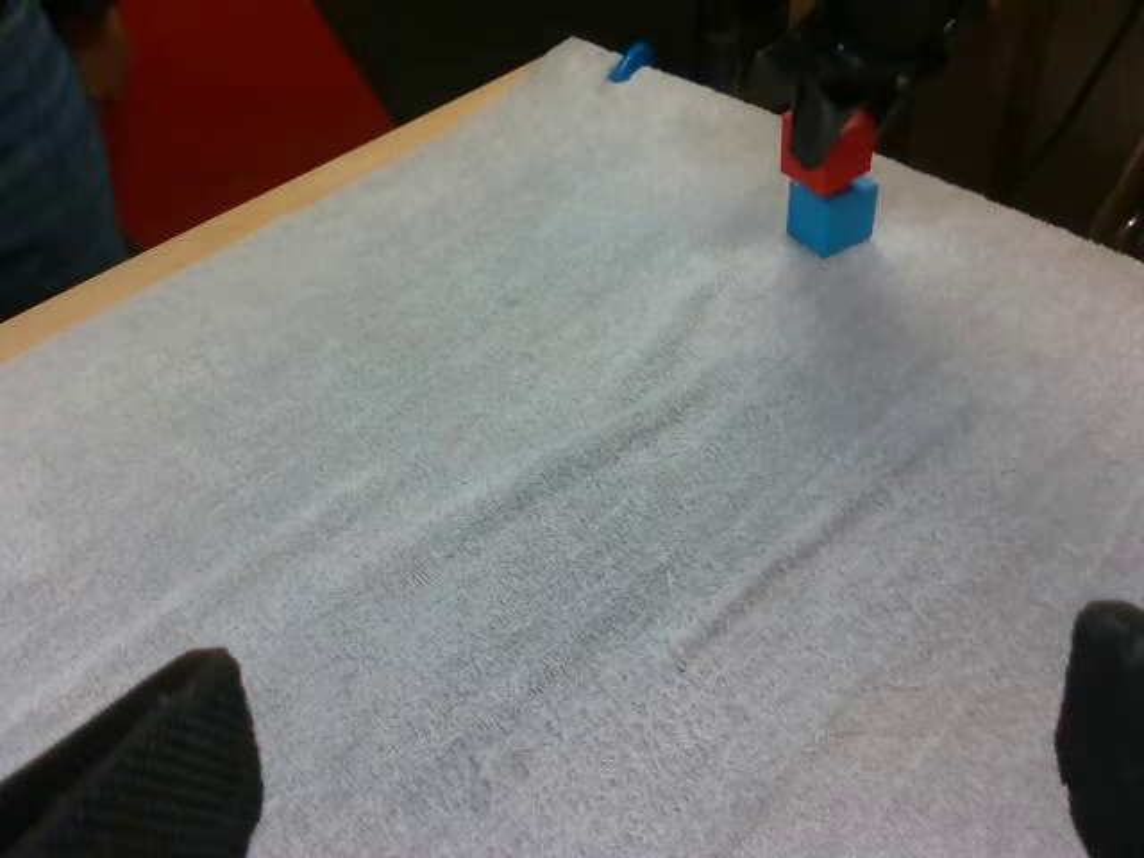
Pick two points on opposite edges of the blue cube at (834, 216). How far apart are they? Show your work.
Real span ≈ 5.3 cm
Endpoints: (789, 221), (875, 213)
Span in pixels = √((875 - 789)² + (221 - 213)²) = 86 px
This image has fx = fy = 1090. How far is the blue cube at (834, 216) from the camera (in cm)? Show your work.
Distance = focal length · real span / span in pixels = 1090 · 5.3 / 86 = 67.2 cm
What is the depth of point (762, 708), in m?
0.47
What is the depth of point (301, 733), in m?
0.47
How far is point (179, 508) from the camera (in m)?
0.57
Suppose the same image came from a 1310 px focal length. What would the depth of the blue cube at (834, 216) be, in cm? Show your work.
Distance = focal length · real span / span in pixels = 1310 · 5.3 / 86 = 80.7 cm
